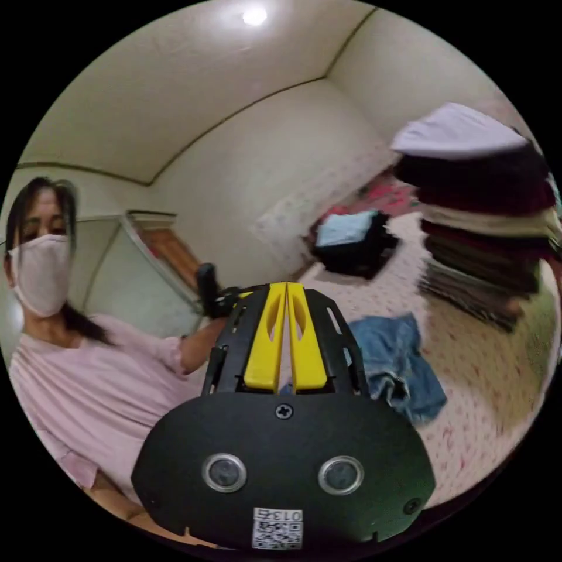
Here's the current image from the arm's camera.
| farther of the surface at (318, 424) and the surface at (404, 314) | surface at (404, 314) |
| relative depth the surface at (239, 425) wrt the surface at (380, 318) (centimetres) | -49 |
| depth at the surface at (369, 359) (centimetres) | 43 |
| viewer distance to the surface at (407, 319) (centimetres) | 44 |
